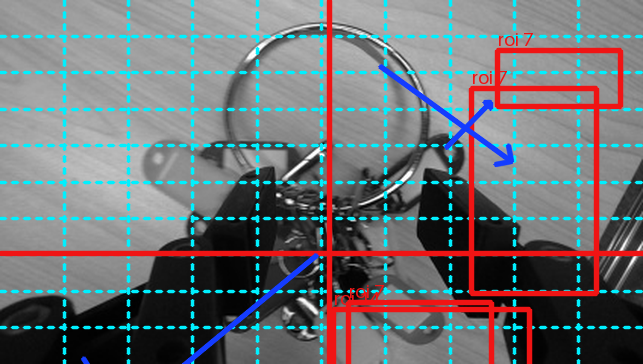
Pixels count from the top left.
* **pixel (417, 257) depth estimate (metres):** 0.158
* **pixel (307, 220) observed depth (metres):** 0.137
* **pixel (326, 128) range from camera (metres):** 0.154
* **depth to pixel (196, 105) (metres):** 0.151
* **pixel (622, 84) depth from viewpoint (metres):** 0.160
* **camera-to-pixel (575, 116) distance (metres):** 0.159
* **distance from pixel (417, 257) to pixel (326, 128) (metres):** 0.075
